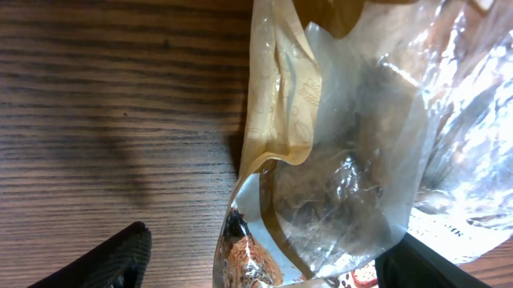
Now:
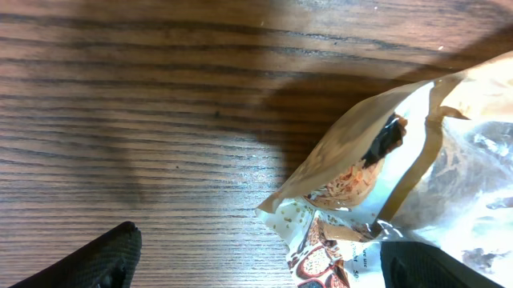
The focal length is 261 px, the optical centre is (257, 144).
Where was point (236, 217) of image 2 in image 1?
[200, 171]
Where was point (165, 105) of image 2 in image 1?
[100, 32]
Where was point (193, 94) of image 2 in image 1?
[133, 18]
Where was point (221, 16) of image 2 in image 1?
out of view
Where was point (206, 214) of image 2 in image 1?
[166, 168]
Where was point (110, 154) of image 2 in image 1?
[42, 97]
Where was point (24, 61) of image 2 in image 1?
out of view
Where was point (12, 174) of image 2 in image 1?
out of view
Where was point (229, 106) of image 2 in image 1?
[179, 33]
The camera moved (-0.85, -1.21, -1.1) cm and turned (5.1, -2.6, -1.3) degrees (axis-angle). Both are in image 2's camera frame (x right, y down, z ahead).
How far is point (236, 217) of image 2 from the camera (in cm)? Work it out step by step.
Same point in image 1: (200, 171)
Lens distortion: small
With the camera's turn undone = (200, 171) rotated by (-5.1, 2.6, 1.3) degrees = (211, 193)
Parallax in x = 211 - 236 = -25 px
Pixels from centre = 211 - 257 = -46 px
Depth = (focal length · move right - pixels from centre · move ahead) / parallax = (261 · (-0.85) - (-46) · (-1.1)) / (-25) = (-221.85 - 50.6) / (-25) = -272.45 / (-25) = 10.9 cm
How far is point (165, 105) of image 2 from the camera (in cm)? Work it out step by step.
Same point in image 1: (100, 32)
Lens distortion: small
With the camera's turn undone = (100, 32) rotated by (-5.1, 2.6, 1.3) degrees = (123, 58)
Parallax in y = 58 - 105 = -47 px
Pixels from centre = 58 - 144 = -86 px
Depth = (focal length · move down - pixels from centre · move ahead) / parallax = (261 · (-1.21) - (-86) · (-1.1)) / (-47) = (-315.81 - 94.6) / (-47) = -410.41 / (-47) = 8.7 cm
